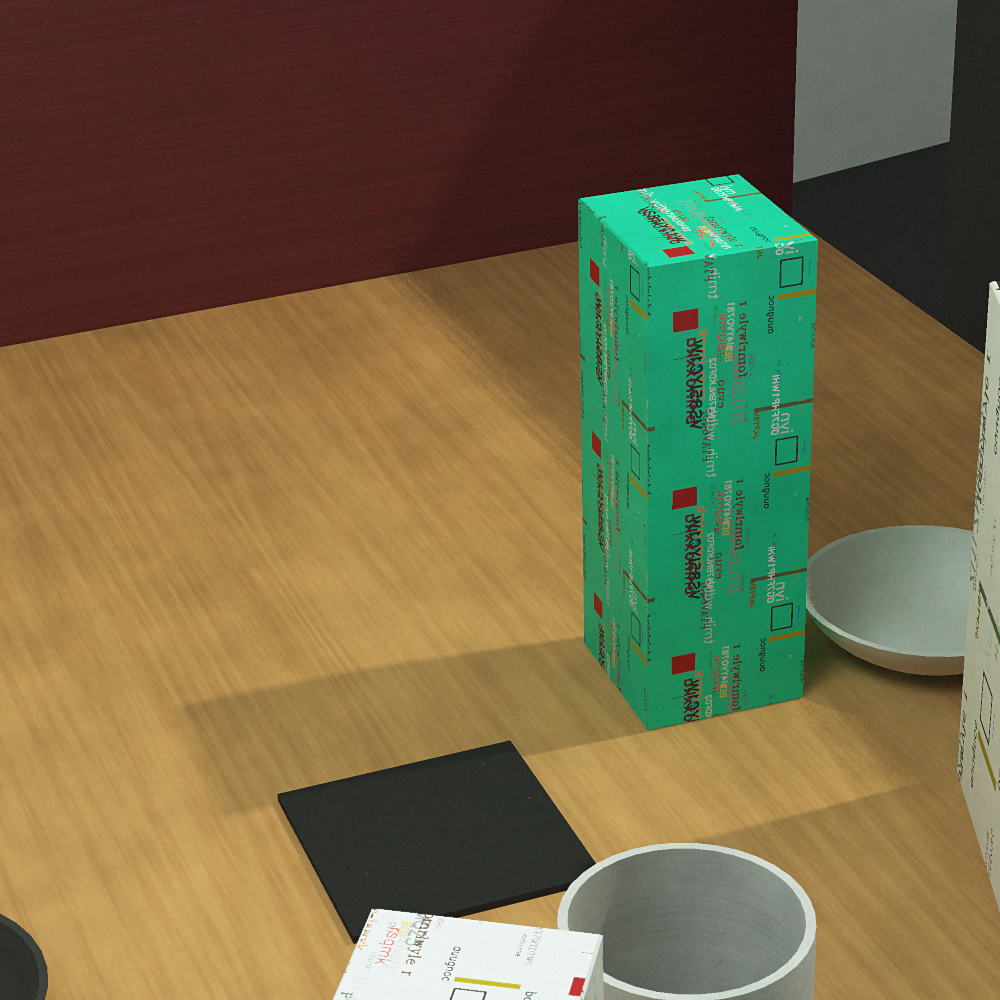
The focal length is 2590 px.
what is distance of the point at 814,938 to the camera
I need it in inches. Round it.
30
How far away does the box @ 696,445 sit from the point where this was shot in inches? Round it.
39
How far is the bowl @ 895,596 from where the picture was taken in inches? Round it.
44
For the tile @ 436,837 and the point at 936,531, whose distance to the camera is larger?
point at 936,531
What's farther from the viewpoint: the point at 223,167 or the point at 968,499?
point at 223,167
